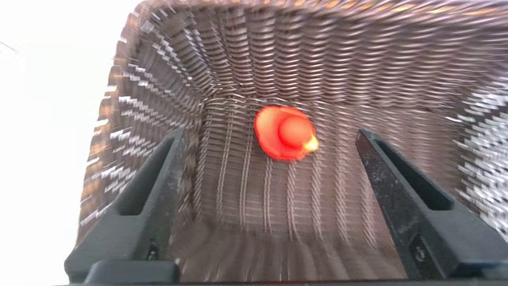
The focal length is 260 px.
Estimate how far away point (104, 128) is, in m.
0.158
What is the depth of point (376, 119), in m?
0.245
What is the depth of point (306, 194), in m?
0.236
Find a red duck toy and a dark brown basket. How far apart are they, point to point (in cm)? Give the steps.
Red duck toy: pixel (283, 125), depth ≈ 20.3 cm
Dark brown basket: pixel (380, 64), depth ≈ 19.4 cm
Gap across the image ≈ 8.6 cm
Depth gap = 20.3 - 19.4 = 0.9 cm
Straight-line distance = sqrt(gap across the image^2 + depth gap^2) = sqrt(8.6^2 + 0.9^2) = 8.6 cm
